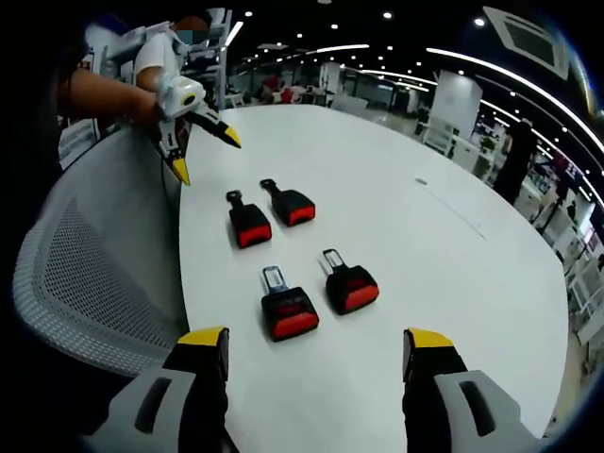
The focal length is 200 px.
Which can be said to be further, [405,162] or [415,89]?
[415,89]

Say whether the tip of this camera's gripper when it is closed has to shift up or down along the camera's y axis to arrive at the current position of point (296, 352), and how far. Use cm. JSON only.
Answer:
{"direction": "down", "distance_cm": 6.1}

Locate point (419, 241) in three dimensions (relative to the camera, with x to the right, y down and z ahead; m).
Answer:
(0.205, 0.015, 0.327)

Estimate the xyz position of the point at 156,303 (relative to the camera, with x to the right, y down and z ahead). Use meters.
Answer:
(-0.178, 0.083, 0.174)

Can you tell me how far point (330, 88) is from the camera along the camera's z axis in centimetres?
485.6

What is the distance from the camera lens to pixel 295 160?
526 millimetres

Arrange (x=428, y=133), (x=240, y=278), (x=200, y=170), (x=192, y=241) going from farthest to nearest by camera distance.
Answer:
(x=428, y=133)
(x=200, y=170)
(x=192, y=241)
(x=240, y=278)

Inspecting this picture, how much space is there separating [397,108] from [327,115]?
515.7 cm

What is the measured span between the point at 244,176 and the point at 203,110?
18.6 cm

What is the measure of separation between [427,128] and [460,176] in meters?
2.401

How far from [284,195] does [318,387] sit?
285 mm

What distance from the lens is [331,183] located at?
441 millimetres

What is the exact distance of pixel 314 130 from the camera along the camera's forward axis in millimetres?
819

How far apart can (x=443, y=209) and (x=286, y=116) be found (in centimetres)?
102.5

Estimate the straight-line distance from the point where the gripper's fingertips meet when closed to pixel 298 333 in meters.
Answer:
0.076

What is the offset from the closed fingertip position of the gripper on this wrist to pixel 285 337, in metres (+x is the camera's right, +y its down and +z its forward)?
(-0.027, 0.045, 0.059)

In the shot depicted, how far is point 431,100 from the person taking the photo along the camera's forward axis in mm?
3646

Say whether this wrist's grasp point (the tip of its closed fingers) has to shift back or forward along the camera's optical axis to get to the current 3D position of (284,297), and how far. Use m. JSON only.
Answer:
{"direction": "forward", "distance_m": 0.073}

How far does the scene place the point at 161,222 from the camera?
28.7 cm

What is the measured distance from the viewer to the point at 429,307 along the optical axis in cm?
22.7

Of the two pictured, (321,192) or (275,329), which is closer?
(275,329)

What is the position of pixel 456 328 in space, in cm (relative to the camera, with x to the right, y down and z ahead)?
(21.0, 13.5, 20.0)

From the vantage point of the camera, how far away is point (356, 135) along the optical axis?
0.846 meters

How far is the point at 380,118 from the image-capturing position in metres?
4.560

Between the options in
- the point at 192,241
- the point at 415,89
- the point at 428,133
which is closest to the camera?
the point at 192,241

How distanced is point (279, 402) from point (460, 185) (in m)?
0.846

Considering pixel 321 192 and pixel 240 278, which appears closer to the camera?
pixel 240 278
